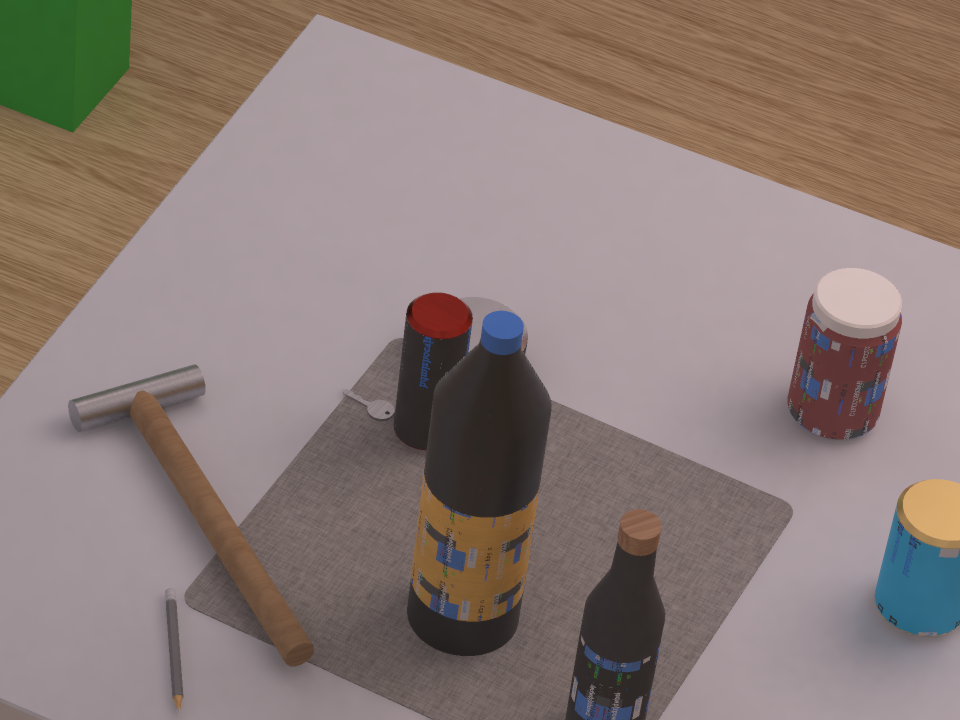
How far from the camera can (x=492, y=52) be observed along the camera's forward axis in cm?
450.6

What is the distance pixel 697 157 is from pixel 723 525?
456 millimetres

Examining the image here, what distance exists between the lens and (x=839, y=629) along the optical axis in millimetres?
2958

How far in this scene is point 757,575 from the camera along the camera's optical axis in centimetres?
299.2

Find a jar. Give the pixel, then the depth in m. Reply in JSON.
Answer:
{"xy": [845, 353], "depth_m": 3.038}

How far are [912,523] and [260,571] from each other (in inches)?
19.89

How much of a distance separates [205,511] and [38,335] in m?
1.169

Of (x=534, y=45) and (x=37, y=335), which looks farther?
(x=534, y=45)

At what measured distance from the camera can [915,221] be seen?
14.297ft

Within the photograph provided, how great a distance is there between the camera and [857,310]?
3034 millimetres

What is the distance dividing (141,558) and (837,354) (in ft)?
1.924

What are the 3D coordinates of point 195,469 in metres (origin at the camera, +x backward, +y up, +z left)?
(-2.980, -0.087, 0.226)

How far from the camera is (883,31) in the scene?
461.0 centimetres

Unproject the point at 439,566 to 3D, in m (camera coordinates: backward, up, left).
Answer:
(-2.840, -0.156, 0.031)

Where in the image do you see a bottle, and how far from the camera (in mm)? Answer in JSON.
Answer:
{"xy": [621, 630], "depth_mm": 2734}

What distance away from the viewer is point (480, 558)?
2.822 metres

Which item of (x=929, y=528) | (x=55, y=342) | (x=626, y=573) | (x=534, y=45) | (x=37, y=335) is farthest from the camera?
(x=534, y=45)

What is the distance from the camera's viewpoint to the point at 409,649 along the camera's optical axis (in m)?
2.897

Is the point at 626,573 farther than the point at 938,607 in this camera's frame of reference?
No
